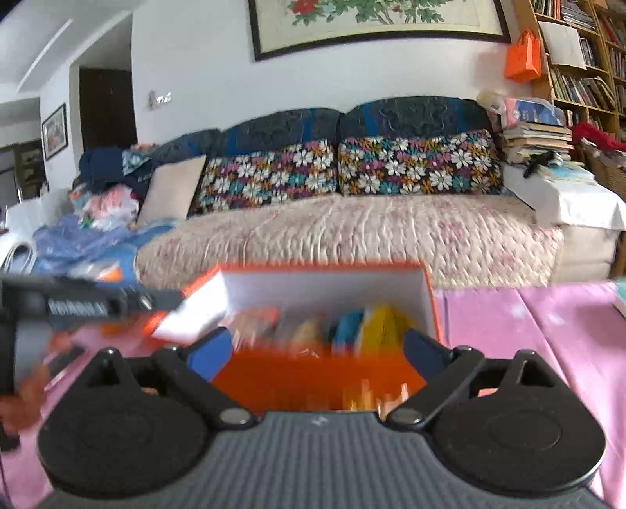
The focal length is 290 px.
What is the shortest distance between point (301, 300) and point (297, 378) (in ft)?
0.56

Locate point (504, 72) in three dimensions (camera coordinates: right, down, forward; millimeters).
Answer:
(1103, -1135, 1233)

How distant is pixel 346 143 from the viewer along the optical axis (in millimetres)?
1307

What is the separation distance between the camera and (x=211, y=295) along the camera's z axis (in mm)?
379

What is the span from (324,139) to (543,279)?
113.2 cm

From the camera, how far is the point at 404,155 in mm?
1219

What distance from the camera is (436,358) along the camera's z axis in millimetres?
97

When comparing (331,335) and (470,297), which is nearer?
(331,335)

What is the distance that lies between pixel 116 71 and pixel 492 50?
390.8 cm

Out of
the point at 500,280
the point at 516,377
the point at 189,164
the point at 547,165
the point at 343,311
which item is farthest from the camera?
the point at 189,164

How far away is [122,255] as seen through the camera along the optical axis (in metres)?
0.94

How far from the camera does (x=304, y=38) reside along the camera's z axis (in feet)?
4.67

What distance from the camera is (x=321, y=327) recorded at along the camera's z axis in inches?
14.12

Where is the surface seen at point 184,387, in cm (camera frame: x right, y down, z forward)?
(-3.6, 3.3, 6.5)

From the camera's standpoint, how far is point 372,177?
47.83 inches

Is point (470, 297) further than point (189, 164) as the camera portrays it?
No

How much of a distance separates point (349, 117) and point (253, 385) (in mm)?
1419

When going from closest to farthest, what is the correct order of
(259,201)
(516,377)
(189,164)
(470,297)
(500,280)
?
(516,377) → (470,297) → (500,280) → (259,201) → (189,164)

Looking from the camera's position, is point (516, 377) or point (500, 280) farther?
point (500, 280)

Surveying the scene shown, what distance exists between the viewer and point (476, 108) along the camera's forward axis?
119.8 cm

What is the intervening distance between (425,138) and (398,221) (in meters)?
0.66

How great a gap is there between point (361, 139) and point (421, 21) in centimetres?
96.0

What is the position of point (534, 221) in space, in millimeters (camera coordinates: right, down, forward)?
(656, -121, 724)
